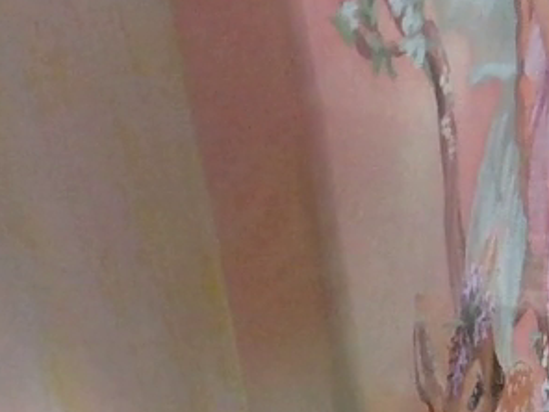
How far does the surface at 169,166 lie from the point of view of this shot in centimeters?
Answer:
approx. 7.3cm
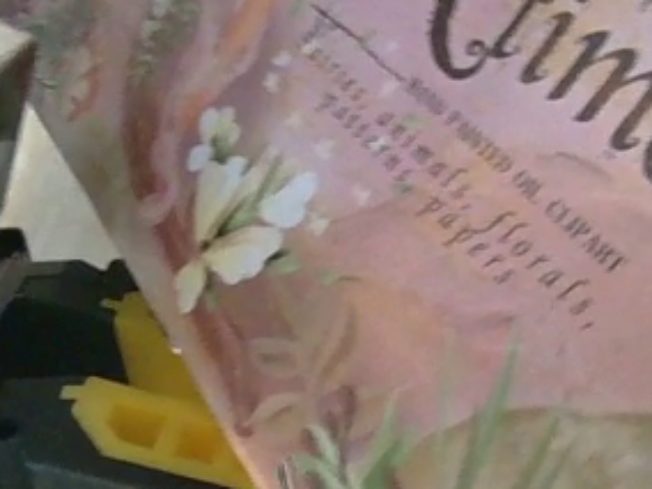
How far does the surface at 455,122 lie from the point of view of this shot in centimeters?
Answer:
approx. 12.0cm
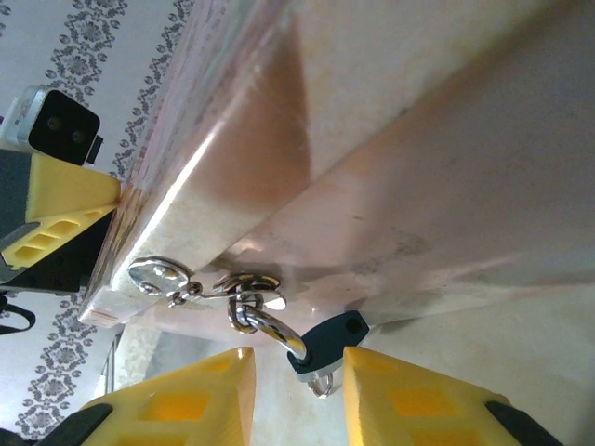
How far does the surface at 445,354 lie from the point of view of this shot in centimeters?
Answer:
approx. 10.0cm
